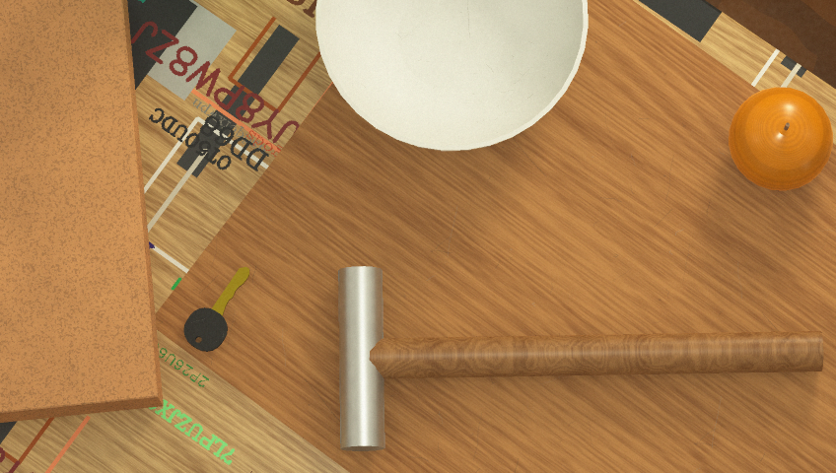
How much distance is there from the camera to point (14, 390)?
195.0 cm

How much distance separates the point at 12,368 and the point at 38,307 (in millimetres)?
40

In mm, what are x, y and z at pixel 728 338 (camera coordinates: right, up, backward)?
(188, -62, -1975)

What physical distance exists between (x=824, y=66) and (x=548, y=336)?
775 millimetres

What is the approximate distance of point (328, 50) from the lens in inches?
78.29

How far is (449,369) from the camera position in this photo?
6.472 ft

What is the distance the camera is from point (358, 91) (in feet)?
6.559

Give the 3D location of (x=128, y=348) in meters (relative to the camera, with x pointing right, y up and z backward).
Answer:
(-0.174, -0.067, -1.954)

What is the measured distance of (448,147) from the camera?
196.4 cm

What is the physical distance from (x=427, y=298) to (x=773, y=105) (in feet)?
0.795

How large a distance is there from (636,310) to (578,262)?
0.047 metres

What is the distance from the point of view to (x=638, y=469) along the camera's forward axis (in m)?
1.983

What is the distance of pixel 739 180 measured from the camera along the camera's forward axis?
2.016 metres

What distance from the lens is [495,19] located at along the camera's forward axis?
2.031m
